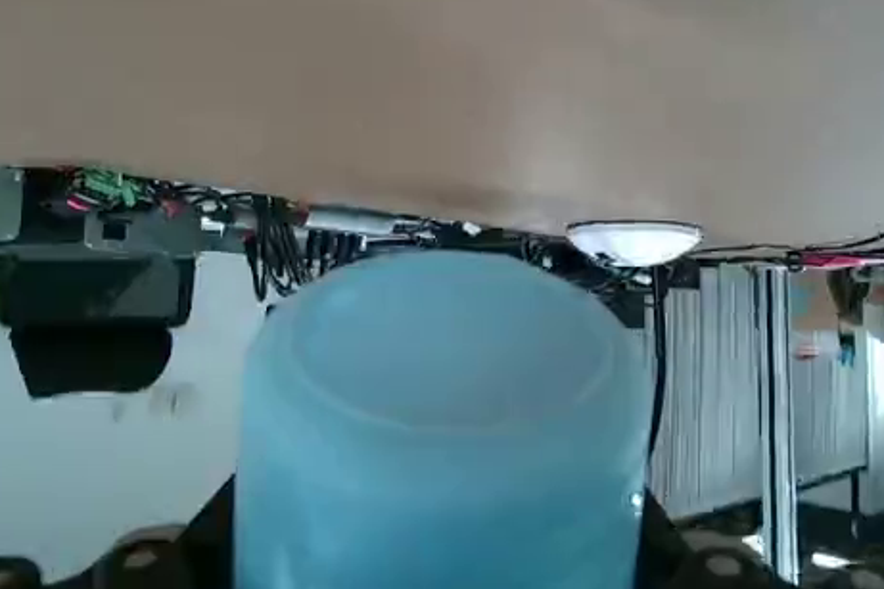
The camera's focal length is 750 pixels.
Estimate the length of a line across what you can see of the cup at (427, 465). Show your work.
Actual size ~ 5.5 cm
Opposite edges: (238, 465), (645, 465)
Apparent size = 645 - 238 = 407 px
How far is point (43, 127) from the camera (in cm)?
39.1
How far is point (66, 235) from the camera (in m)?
0.616
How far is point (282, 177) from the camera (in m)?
0.529
